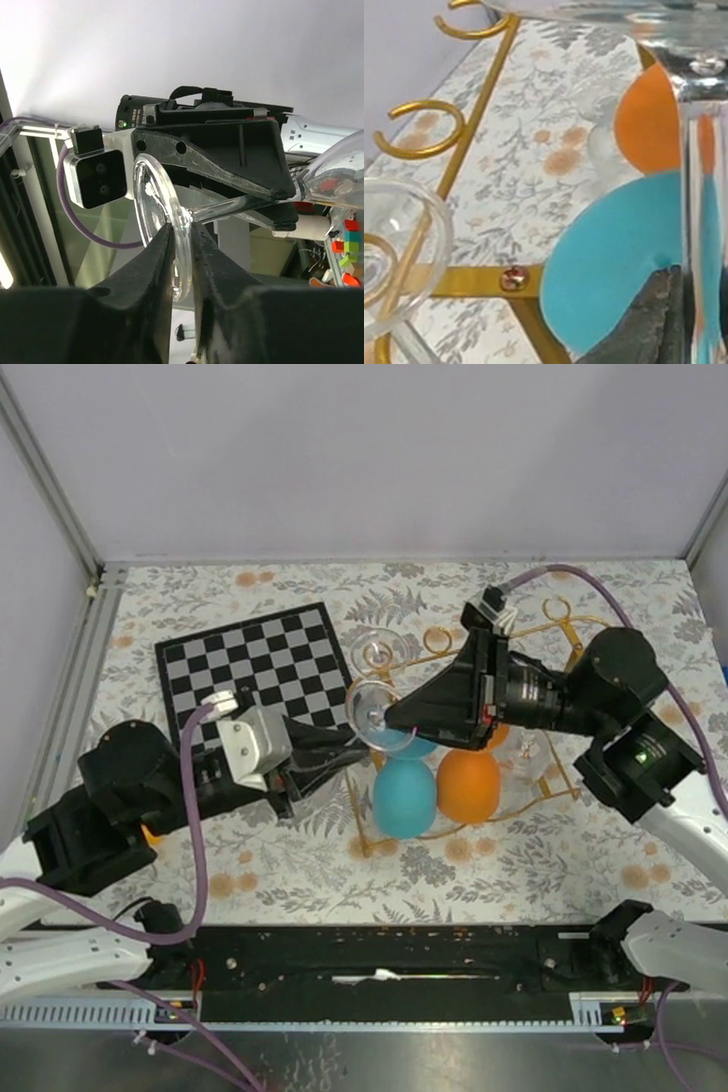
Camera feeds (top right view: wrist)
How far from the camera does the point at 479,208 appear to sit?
2.634ft

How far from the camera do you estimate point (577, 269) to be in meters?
0.238

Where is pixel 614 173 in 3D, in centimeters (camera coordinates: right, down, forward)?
(7.1, -0.9, 77.2)

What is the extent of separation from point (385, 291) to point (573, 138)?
1.937 feet

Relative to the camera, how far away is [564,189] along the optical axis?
2.557ft

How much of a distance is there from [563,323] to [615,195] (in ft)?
0.168

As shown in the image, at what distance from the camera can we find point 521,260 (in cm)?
73.1

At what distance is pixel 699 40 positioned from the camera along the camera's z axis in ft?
0.372

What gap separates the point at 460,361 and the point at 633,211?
457 mm

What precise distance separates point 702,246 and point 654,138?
0.488 feet

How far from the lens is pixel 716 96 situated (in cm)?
11.7

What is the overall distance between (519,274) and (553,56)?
0.745m

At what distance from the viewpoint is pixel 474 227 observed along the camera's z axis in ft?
2.575

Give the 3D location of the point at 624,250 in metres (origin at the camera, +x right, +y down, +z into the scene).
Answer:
(0.025, 0.021, 0.237)

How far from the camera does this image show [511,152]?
0.853 meters

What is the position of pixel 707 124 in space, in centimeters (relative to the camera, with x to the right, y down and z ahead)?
(2.6, -0.9, 12.0)

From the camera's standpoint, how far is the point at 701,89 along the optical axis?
117 mm
